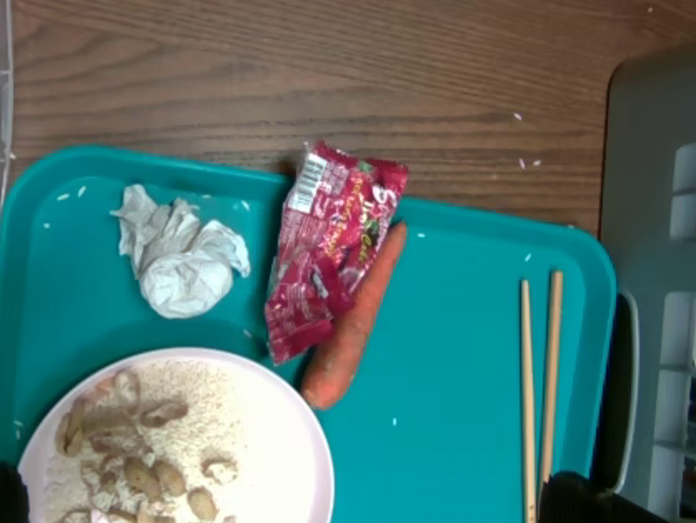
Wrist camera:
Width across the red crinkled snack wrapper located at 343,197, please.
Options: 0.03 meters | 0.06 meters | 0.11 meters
0.06 meters
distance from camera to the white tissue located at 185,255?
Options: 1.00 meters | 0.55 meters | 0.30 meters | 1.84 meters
0.30 meters
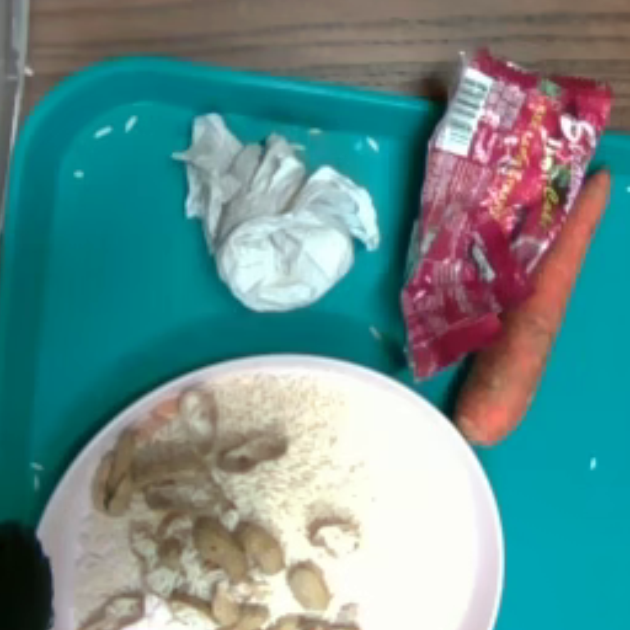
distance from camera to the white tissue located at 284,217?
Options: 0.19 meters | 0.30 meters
0.30 meters
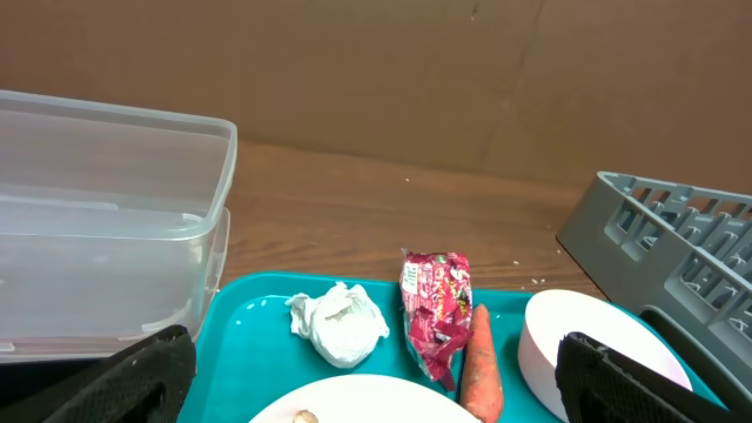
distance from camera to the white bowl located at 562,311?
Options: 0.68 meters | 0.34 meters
0.34 meters
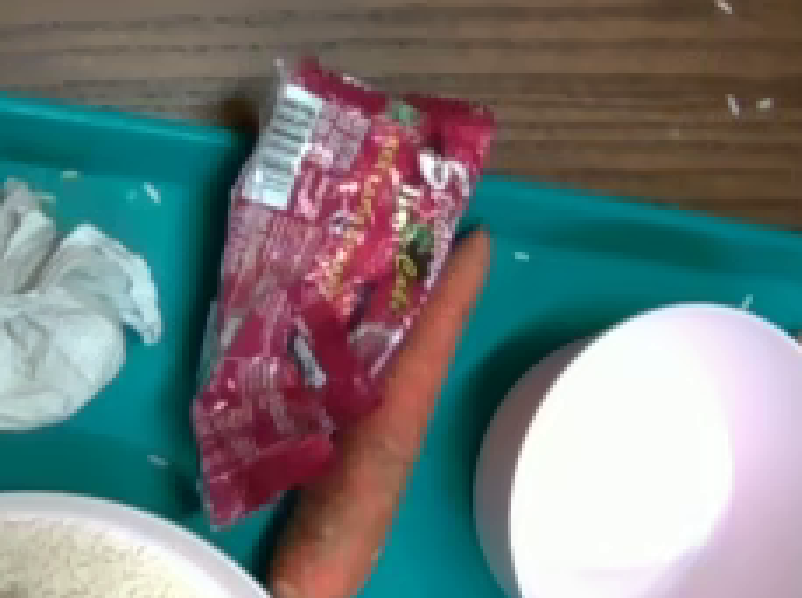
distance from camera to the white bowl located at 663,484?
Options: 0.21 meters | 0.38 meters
0.38 meters
